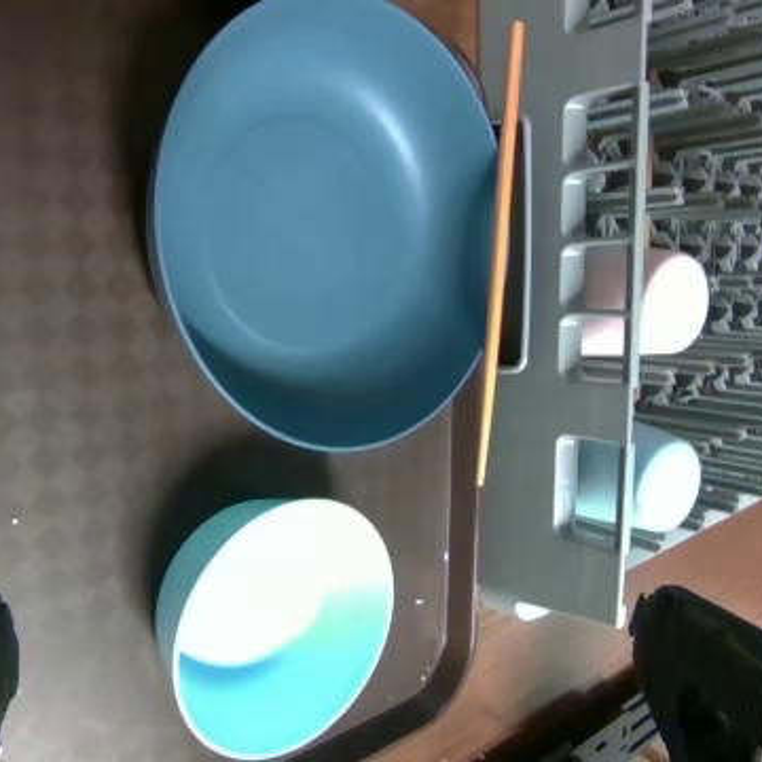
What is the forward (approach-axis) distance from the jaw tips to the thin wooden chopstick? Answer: approximately 31.6 centimeters
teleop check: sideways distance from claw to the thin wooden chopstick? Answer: 10.0 centimeters to the right
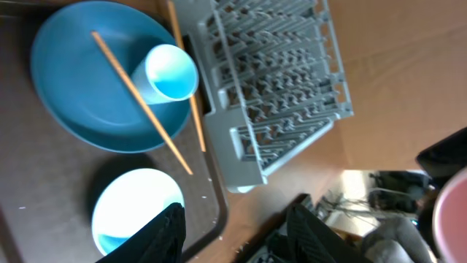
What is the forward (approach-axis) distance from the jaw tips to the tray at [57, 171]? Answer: approximately 16.6 centimeters
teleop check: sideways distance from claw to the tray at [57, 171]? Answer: 21.8 centimeters to the left
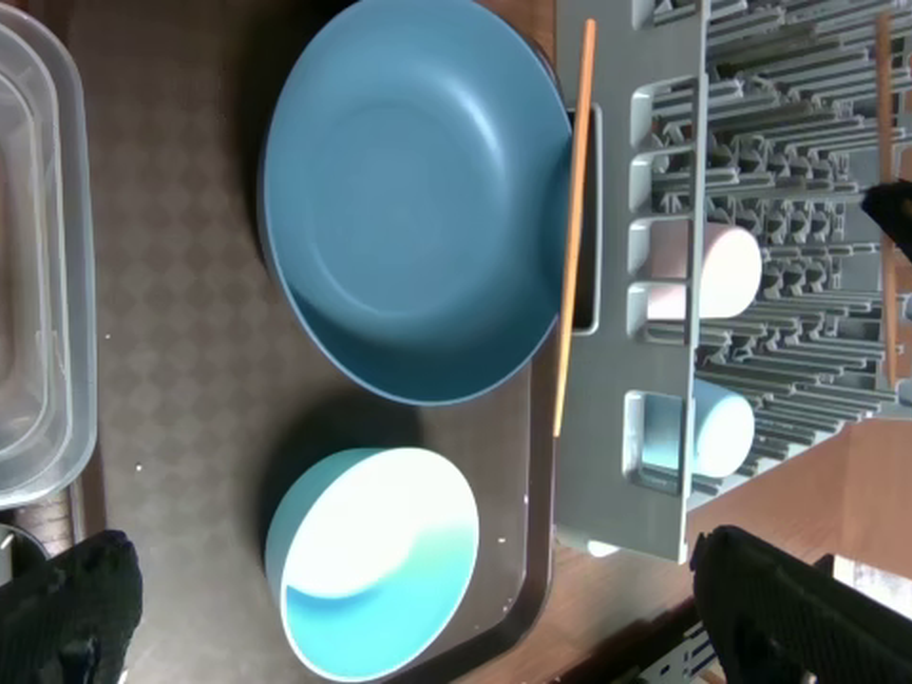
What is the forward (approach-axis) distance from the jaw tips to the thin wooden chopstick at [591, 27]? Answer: approximately 31.6 centimeters
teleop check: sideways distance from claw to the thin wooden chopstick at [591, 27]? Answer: 10.0 centimeters to the right
